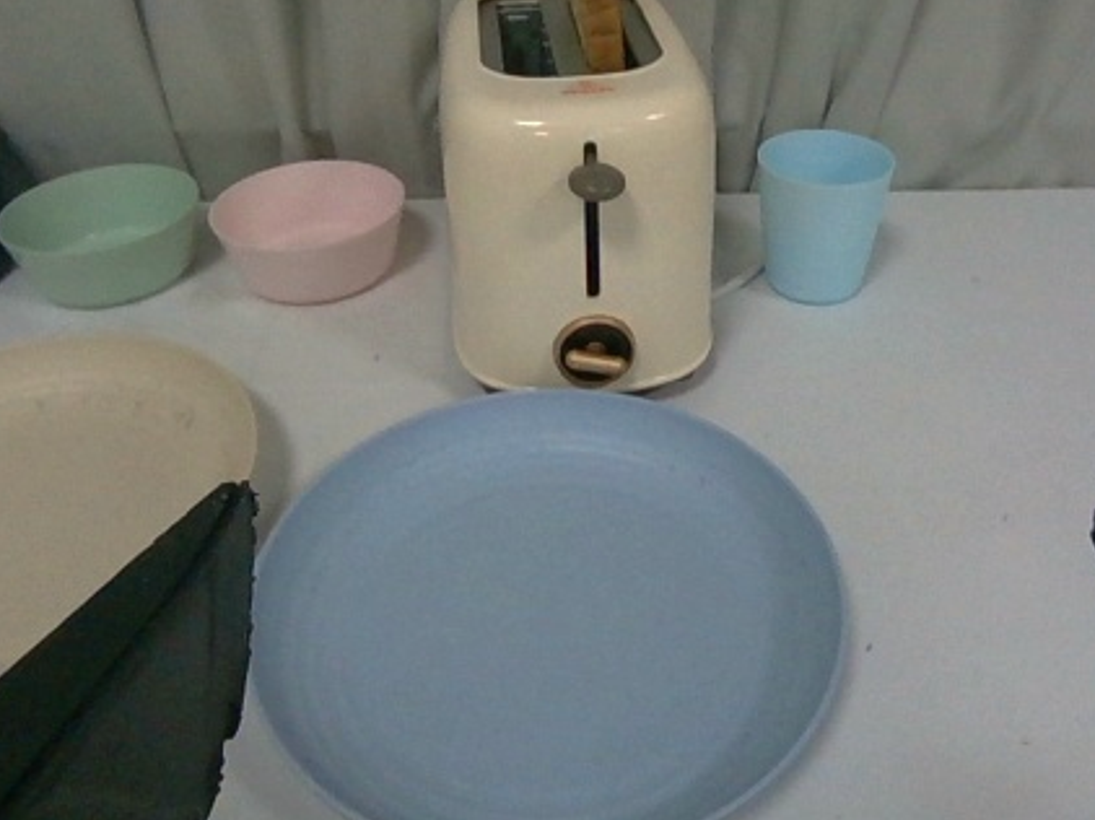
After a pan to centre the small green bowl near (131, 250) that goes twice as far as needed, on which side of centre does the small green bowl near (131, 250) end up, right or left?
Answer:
right
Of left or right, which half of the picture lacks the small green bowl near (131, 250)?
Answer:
right
